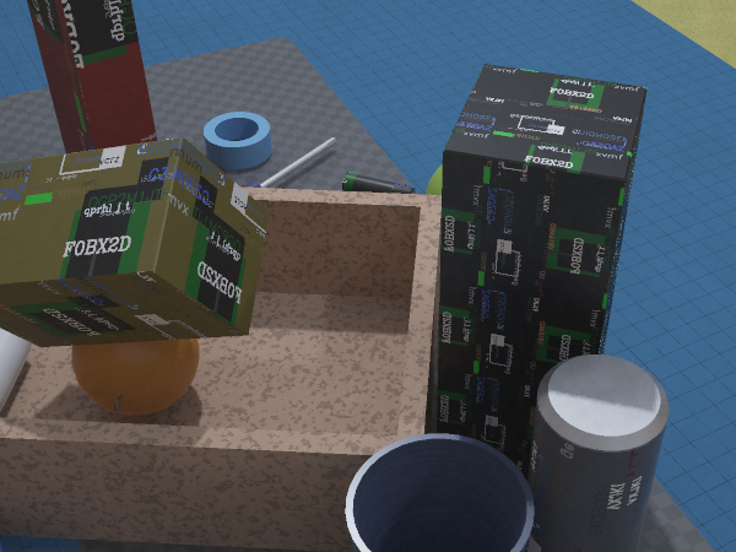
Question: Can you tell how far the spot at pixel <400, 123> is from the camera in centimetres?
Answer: Estimated at 82.7 centimetres.

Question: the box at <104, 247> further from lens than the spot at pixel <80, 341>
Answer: No.

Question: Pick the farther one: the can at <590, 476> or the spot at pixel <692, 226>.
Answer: The spot at pixel <692, 226> is deeper.

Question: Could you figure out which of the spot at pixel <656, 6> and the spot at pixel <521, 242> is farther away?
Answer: The spot at pixel <656, 6>.

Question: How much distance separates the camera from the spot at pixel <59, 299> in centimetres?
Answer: Estimated at 49.8 centimetres.

